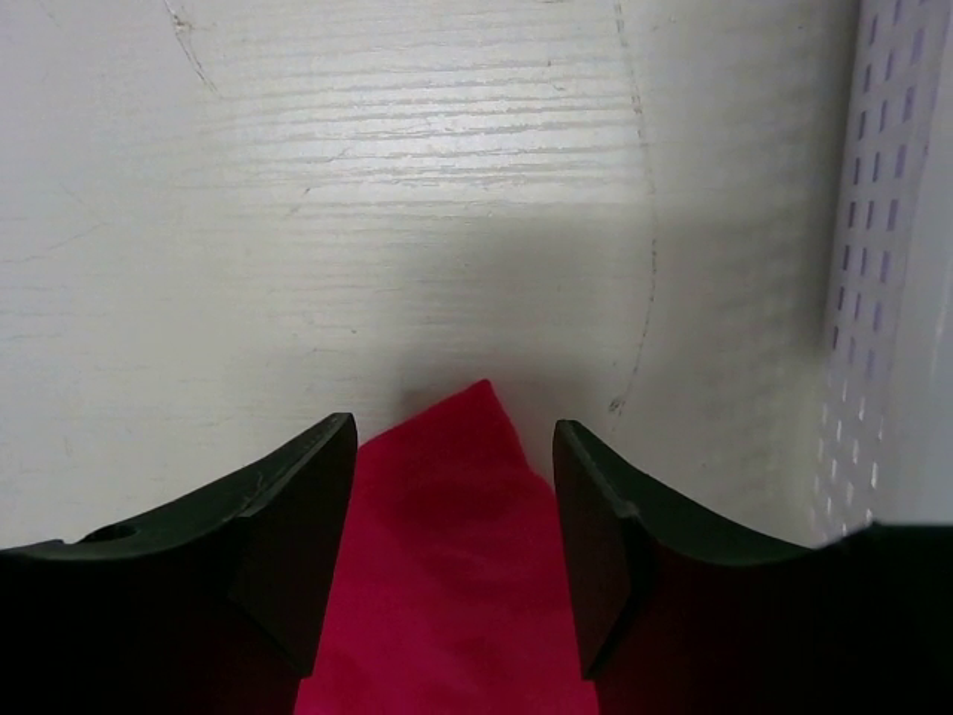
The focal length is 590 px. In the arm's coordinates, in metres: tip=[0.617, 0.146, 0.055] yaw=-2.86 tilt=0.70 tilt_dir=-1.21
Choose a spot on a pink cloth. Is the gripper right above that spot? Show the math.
Pink cloth: at (448, 618)
Going straight down, the gripper lands at: (463, 401)
Error right in the image ≈ -0.005 m
Error up in the image ≈ -0.078 m
Image right, in the arm's axes = (cos(yaw), sin(yaw)) = (cos(-2.86), sin(-2.86)) = (-0.961, -0.278)
Image up, in the arm's axes = (-sin(yaw), cos(yaw)) = (0.278, -0.961)
Move = error right * image right + error up * image up = -0.005 * (-0.961, -0.278) + (-0.078) * (0.278, -0.961) = (-0.017, 0.076) m
Goal = tip + move = (0.617, 0.146) + (-0.017, 0.076) = (0.600, 0.222) m
Length of the move = sqrt((-0.017)^2 + 0.076^2) = 0.078 m
Lined up (within 0.02 m)? 0.078 >= 0.02, so no
